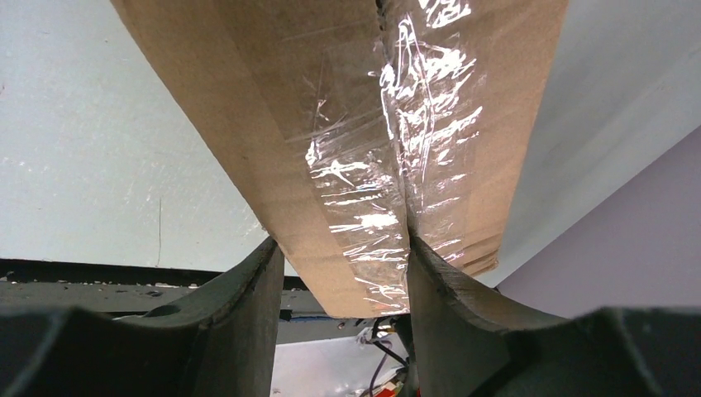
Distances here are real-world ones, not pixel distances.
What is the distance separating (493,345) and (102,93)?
0.678 ft

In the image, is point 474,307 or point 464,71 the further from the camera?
point 464,71

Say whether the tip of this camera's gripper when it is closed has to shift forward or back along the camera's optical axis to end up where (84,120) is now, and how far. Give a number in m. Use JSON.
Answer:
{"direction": "forward", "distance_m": 0.034}

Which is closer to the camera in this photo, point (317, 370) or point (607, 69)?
point (607, 69)

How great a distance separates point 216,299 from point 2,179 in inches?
7.55

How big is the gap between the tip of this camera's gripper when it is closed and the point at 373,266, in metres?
0.015

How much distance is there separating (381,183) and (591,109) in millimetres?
390

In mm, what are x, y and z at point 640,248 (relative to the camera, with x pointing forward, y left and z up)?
(633, -517, -88)

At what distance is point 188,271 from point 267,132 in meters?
0.253

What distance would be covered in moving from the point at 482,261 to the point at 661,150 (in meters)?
0.620

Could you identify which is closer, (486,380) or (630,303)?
(486,380)

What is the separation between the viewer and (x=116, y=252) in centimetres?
25.7

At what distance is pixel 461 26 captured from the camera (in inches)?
3.54

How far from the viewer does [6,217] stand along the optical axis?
0.203m

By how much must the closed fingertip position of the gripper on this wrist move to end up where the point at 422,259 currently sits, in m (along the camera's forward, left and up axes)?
(-0.031, -0.025, -0.002)

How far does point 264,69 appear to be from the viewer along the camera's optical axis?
87 millimetres

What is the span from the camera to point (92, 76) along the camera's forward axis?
171 millimetres

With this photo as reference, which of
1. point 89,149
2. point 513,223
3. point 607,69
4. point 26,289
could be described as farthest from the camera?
point 513,223

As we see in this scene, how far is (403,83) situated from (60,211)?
229mm

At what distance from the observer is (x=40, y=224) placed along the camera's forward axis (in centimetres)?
21.5

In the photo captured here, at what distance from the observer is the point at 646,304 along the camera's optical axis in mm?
613

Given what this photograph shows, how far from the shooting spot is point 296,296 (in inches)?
16.18

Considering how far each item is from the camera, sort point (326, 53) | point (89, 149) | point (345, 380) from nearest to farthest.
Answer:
point (326, 53) < point (89, 149) < point (345, 380)

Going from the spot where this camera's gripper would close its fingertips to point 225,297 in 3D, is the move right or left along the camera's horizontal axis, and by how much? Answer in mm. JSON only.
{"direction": "left", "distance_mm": 27}

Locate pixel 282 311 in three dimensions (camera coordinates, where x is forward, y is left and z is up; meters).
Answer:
(0.421, 0.084, -0.133)

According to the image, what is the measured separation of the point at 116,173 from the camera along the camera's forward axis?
212 millimetres

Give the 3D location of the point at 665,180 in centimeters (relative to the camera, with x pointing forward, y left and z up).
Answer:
(62.6, -55.6, 3.4)
